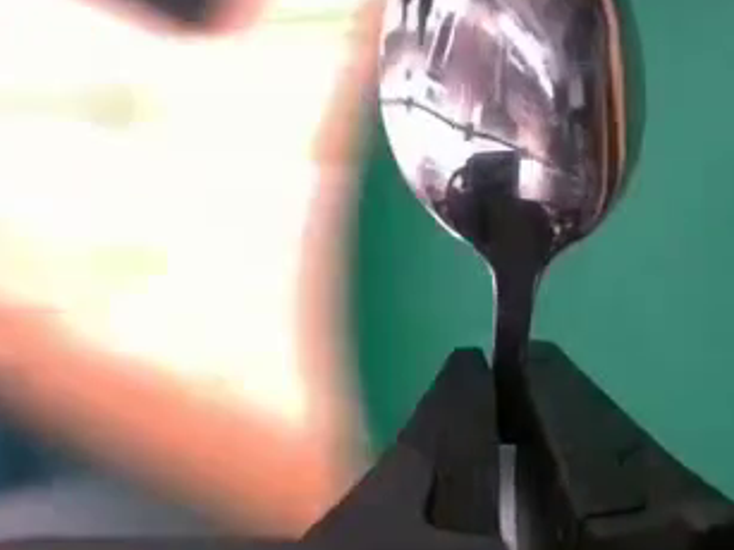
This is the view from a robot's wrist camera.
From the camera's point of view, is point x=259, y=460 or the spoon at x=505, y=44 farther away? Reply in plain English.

Ranking the spoon at x=505, y=44 and point x=259, y=460 by depth, the farther comes out as point x=259, y=460.

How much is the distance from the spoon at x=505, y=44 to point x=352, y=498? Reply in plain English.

The distance of the spoon at x=505, y=44 from point x=352, y=498 is about 0.062 metres.

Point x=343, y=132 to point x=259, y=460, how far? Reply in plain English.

The direct distance between point x=343, y=132 and point x=259, y=460 works out to 0.123 metres.

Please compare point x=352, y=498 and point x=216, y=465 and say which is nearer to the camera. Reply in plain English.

Depth-wise, of point x=352, y=498 and point x=216, y=465, the nearer is point x=352, y=498.

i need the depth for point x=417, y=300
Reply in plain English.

From the viewpoint of this photo, point x=417, y=300 is 0.246 metres away.

